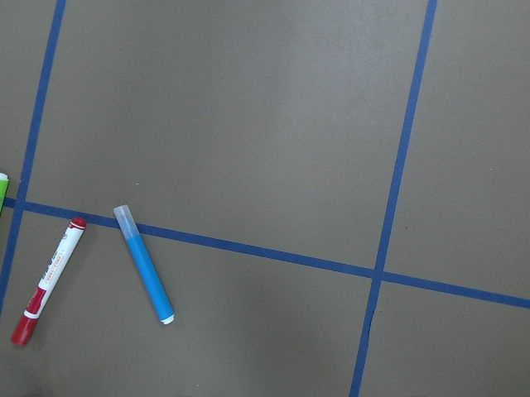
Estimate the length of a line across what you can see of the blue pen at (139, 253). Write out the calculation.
Real size ≈ 13.3 cm
Edges: (119, 206), (169, 322)
Size in the image = √((169 - 119)² + (322 - 206)²) = 126 px
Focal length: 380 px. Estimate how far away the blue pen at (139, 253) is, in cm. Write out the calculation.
Distance = focal length · real size / size in the image = 380 · 13.3 / 126 = 40.1 cm
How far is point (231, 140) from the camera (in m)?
0.418
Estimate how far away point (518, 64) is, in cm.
42.9
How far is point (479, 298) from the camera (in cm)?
42.2
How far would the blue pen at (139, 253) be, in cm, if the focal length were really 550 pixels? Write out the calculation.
Distance = focal length · real size / size in the image = 550 · 13.3 / 126 = 58.1 cm
